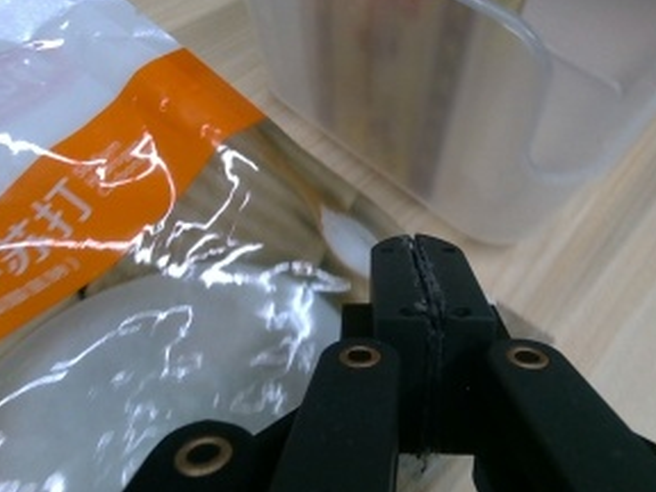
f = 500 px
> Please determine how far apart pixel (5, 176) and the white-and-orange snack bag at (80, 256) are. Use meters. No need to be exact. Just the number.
0.03
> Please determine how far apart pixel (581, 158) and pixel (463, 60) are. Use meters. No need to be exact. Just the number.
0.11
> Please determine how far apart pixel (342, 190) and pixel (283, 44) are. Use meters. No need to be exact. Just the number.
0.06
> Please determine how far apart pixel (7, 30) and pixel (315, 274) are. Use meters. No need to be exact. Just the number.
0.12
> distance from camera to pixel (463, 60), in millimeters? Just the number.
112
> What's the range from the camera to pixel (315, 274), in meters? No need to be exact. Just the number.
0.14
